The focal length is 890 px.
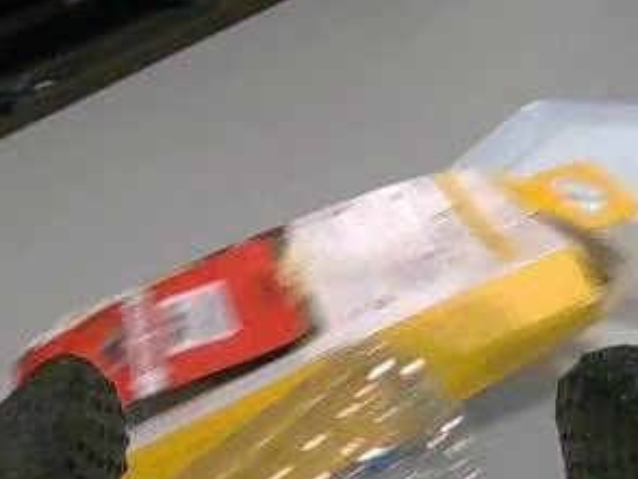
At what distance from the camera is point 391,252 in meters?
0.252

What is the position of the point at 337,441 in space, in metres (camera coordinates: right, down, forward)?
(0.004, 0.045, 0.193)

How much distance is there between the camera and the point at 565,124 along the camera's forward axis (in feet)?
1.183

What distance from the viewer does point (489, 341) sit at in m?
0.218

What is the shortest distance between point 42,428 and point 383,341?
14.4 centimetres

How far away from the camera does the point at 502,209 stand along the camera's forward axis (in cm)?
25.9

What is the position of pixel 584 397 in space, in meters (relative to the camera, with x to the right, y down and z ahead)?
(0.029, 0.018, 0.098)

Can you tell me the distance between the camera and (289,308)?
0.787 ft

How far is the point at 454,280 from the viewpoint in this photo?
23.0cm

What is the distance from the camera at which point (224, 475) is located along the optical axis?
0.190 metres

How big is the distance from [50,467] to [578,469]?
58 mm

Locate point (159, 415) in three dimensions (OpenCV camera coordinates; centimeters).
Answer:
(-4.2, 4.7, 22.8)

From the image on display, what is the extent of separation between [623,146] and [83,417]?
0.928 ft

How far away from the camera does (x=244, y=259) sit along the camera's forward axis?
26.5 cm

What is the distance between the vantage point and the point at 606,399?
92 mm
